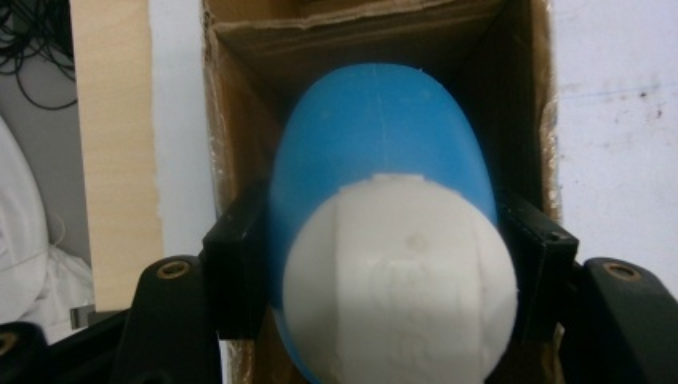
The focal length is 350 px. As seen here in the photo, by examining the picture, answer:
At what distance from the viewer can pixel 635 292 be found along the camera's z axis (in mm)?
64

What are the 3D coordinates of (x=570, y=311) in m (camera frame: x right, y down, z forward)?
(0.048, 0.025, 0.072)

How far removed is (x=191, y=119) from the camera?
0.946 feet

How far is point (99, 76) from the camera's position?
31.0cm

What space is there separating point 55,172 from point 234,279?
4.353 ft

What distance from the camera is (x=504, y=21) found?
0.109 metres

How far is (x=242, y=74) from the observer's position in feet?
0.405

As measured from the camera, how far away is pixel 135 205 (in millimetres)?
304

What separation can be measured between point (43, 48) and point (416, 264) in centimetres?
141.6

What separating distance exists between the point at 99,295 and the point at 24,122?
114.6cm

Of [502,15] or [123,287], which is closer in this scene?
[502,15]

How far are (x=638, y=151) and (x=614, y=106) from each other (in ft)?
0.117

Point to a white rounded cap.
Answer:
(384, 199)

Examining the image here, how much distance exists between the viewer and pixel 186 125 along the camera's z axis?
289 mm

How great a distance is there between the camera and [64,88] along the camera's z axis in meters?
1.068

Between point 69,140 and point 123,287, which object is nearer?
point 123,287

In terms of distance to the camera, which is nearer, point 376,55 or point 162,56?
point 376,55

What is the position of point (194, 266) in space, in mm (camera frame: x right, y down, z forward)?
(-30, 15, 72)
